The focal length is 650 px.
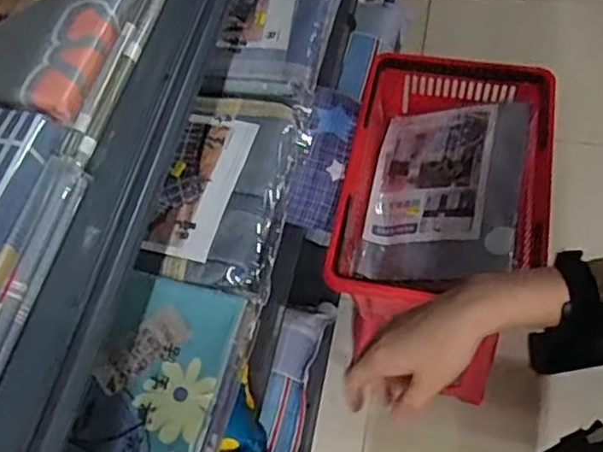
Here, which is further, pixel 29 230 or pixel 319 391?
pixel 319 391

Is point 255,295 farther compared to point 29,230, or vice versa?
point 255,295

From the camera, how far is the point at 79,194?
0.503 m

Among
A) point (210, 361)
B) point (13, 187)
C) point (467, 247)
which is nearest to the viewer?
point (13, 187)

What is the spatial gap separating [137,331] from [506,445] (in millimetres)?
1021

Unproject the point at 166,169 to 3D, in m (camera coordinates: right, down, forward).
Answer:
(-0.167, -0.070, 0.808)

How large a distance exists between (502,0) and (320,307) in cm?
112.7

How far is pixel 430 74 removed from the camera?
1.126 m

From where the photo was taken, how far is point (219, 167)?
824 mm

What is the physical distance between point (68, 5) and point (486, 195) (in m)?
0.728

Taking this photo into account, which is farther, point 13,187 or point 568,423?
point 568,423

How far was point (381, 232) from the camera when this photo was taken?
1.098m

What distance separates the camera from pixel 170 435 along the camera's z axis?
688mm

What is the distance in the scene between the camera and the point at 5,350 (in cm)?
44.0

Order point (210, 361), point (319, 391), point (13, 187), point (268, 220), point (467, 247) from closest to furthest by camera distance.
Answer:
point (13, 187)
point (210, 361)
point (268, 220)
point (467, 247)
point (319, 391)

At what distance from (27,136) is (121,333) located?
1.122ft

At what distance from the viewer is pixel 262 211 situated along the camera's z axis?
825mm

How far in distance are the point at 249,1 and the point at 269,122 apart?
0.719ft

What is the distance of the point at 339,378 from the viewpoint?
1.478 metres

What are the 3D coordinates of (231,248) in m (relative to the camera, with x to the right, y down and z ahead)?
(-0.084, 0.026, 0.780)

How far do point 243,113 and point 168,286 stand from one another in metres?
0.258

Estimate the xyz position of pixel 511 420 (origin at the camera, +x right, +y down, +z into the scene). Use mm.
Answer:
(469, 436, 1452)

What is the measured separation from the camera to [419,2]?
2.042m
